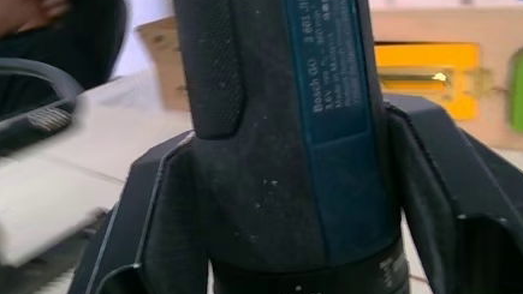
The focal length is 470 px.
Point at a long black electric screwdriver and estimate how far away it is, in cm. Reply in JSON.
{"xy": [298, 208], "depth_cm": 7.6}
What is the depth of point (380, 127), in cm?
7.8
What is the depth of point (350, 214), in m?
0.076
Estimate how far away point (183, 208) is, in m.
0.081
